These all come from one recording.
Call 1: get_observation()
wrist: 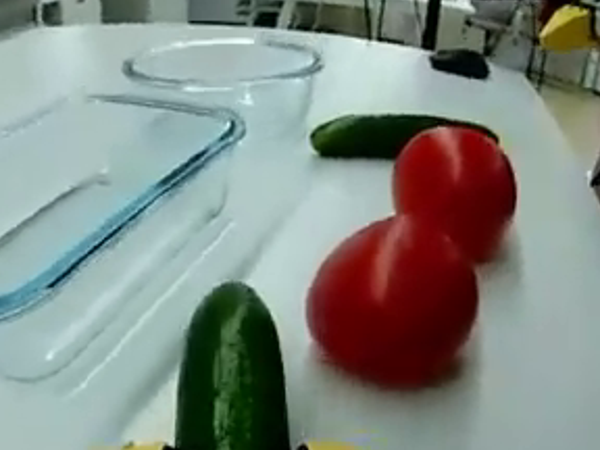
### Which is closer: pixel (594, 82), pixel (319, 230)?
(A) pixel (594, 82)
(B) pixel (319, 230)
B

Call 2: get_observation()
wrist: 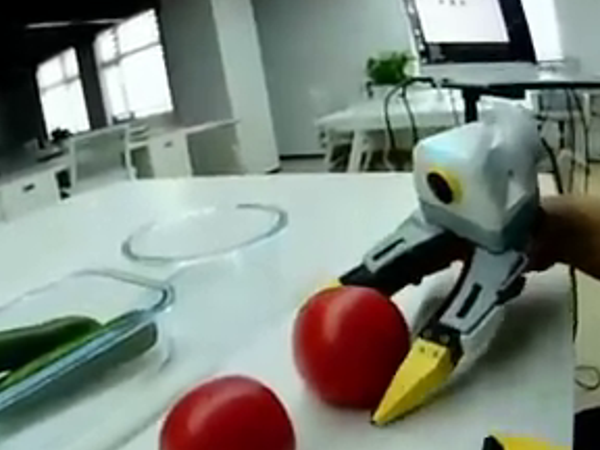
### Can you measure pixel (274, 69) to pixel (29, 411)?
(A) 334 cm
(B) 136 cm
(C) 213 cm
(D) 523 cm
D

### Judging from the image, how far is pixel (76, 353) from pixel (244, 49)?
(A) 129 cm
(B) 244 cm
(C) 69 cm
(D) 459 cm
D

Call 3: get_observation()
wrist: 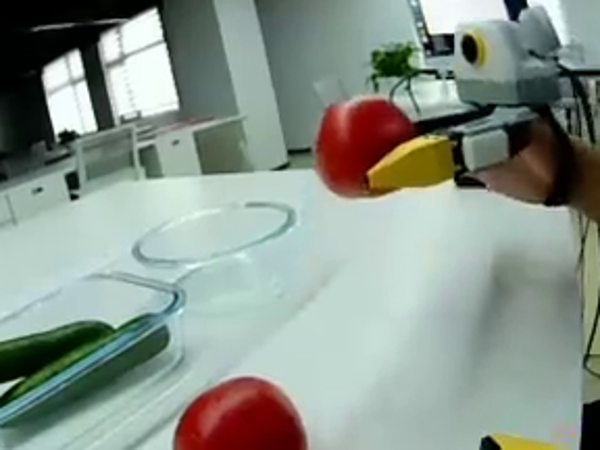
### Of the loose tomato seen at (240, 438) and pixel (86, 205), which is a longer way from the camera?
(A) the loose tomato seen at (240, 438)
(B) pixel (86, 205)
B

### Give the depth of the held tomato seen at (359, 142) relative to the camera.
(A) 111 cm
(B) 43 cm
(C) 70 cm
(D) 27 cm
D

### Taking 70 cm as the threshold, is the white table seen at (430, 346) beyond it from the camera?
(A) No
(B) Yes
A

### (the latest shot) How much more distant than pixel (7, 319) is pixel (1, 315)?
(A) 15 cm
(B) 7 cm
A

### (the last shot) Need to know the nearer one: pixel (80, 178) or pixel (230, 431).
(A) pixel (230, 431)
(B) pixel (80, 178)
A

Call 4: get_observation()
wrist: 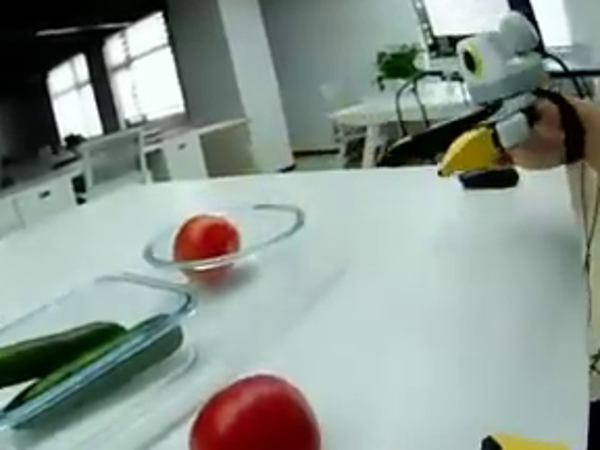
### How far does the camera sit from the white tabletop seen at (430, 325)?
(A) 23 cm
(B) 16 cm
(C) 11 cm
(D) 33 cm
D

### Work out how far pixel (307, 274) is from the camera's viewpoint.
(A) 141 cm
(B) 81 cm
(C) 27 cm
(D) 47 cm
D

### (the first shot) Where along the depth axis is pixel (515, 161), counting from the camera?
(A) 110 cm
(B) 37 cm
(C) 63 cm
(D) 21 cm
B

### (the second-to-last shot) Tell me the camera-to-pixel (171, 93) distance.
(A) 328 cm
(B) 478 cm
B

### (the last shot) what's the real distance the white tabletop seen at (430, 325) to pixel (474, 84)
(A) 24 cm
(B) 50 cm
A

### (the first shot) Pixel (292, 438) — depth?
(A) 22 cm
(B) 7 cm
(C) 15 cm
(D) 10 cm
C

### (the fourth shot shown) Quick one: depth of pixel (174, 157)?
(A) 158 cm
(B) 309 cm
B

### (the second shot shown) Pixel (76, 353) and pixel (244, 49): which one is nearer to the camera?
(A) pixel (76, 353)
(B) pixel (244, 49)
A

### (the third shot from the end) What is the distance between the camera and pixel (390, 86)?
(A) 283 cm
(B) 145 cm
A

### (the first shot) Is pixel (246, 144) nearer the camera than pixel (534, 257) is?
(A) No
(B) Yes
A

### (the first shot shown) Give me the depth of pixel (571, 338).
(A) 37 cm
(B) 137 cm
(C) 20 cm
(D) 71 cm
C

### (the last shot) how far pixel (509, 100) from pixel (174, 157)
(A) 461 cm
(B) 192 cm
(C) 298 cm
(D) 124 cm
C

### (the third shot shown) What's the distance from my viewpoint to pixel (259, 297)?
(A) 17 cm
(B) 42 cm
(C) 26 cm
B

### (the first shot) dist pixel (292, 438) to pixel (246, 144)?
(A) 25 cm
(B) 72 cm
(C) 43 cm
A

